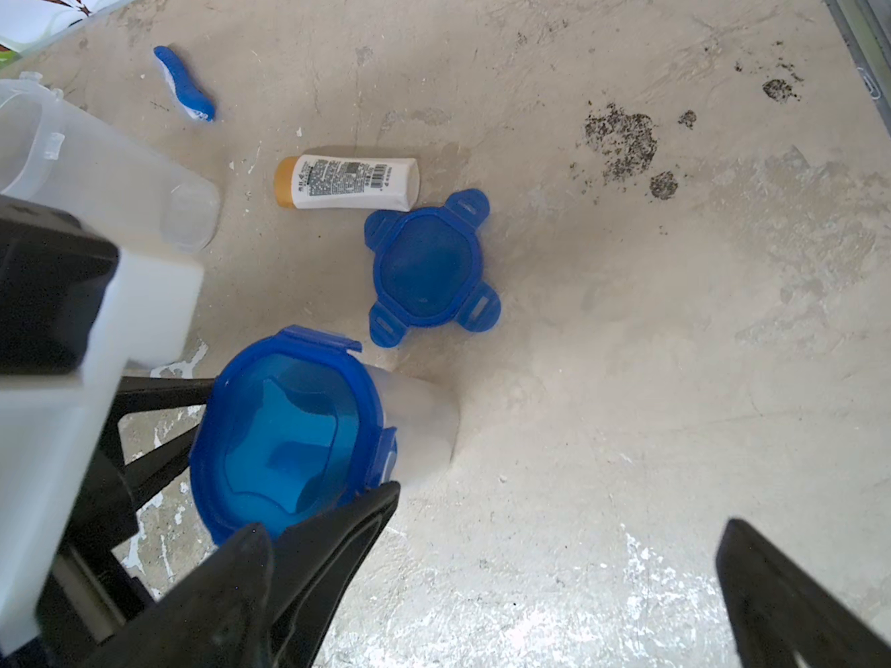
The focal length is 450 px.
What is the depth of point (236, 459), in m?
0.187
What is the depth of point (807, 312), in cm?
27.9
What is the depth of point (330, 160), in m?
0.360
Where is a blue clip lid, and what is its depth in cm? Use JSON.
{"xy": [287, 440], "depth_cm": 18.5}
